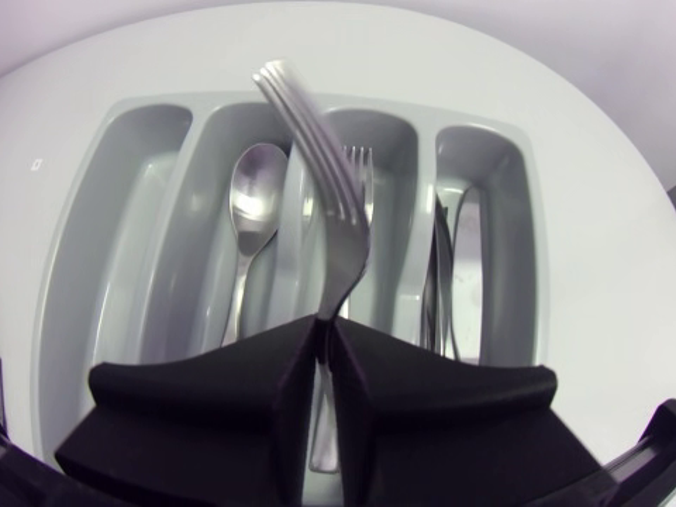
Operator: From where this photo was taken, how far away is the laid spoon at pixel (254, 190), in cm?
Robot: About 18.8 cm.
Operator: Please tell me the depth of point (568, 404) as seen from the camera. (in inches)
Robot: About 6.4 in.
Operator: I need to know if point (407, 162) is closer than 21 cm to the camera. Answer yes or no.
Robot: Yes.
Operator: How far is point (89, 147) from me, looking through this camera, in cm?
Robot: About 16.2 cm.
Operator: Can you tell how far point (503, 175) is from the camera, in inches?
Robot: About 6.9 in.
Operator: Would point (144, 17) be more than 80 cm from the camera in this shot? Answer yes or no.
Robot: No.
